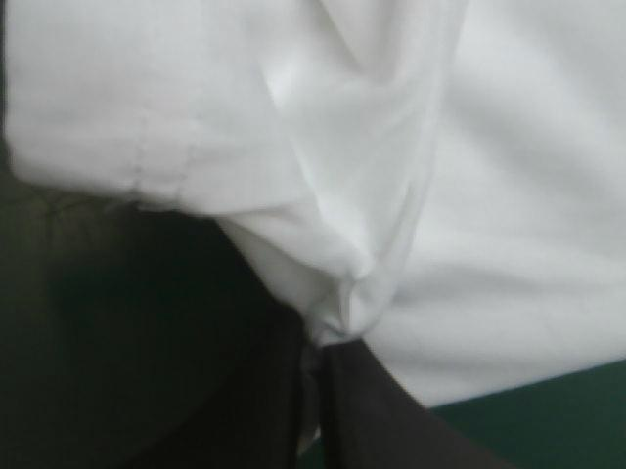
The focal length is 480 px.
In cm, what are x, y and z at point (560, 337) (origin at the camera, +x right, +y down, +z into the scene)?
(6.1, 3.1, 11.9)

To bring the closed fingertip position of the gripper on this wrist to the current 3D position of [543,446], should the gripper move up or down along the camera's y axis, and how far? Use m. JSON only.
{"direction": "down", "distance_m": 0.030}

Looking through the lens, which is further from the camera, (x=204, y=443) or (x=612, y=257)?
(x=612, y=257)

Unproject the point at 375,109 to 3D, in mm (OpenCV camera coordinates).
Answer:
(14, -21, 101)

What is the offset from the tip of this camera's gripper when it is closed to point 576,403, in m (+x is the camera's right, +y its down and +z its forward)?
(0.067, 0.018, 0.006)

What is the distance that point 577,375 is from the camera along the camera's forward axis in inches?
4.84

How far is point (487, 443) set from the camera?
125 mm

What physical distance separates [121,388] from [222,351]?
23 mm

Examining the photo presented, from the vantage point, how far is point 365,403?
7.5 centimetres

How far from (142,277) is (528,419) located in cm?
10.2

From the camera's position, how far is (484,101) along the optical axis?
104 millimetres

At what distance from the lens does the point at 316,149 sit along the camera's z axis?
103 mm

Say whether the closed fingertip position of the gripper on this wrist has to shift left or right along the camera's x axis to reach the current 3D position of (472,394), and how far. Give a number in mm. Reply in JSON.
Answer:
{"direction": "right", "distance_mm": 39}

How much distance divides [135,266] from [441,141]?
71 mm

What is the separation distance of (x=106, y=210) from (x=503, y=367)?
0.10 m

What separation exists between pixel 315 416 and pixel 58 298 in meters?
0.06

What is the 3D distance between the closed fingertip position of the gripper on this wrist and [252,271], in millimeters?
28

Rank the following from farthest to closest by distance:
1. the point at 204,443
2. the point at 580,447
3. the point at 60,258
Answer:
the point at 580,447
the point at 60,258
the point at 204,443

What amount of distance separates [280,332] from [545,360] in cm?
6.8

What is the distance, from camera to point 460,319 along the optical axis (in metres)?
0.11

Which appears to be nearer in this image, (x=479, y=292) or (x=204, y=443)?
(x=204, y=443)

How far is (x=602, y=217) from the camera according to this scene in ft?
0.38

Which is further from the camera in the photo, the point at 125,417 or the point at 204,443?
the point at 125,417

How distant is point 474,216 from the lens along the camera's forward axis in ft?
0.36

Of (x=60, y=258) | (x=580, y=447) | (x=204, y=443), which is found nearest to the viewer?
(x=204, y=443)

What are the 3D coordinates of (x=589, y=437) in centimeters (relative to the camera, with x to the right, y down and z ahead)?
(7.4, 6.0, 12.9)

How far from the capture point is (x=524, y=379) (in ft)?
0.40
